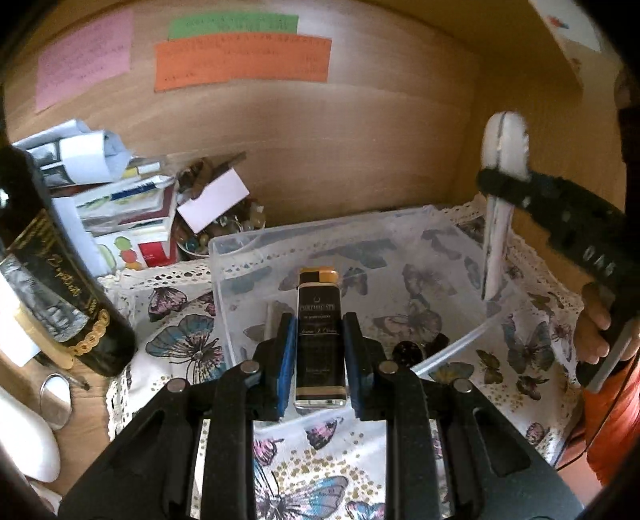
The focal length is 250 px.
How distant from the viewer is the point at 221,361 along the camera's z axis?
180mm

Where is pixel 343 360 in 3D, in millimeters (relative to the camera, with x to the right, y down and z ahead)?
(10, 45, 103)

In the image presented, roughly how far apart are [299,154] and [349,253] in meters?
0.147

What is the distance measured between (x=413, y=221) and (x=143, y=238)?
370 mm

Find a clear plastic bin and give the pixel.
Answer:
[360, 248]

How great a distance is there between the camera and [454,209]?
1.313ft

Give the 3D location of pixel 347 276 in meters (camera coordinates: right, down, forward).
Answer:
(0.031, 0.020, 0.278)

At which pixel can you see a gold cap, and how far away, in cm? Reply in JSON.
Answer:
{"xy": [327, 275], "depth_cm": 13.7}

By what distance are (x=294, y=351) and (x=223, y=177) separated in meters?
0.186

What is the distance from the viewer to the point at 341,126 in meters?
0.301

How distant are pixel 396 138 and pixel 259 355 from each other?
37.3cm

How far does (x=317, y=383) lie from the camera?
9.6cm

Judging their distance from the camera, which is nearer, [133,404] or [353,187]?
[133,404]

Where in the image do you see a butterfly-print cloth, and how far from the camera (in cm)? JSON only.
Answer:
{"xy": [180, 344], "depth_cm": 18.2}

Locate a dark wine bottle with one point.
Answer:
[52, 280]

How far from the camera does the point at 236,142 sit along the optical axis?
26.1 centimetres

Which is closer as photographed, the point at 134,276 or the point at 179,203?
the point at 134,276

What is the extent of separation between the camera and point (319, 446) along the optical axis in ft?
0.467

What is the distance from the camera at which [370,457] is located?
5.39 inches

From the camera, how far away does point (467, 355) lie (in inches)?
8.12

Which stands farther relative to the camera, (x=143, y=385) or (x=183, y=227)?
(x=183, y=227)
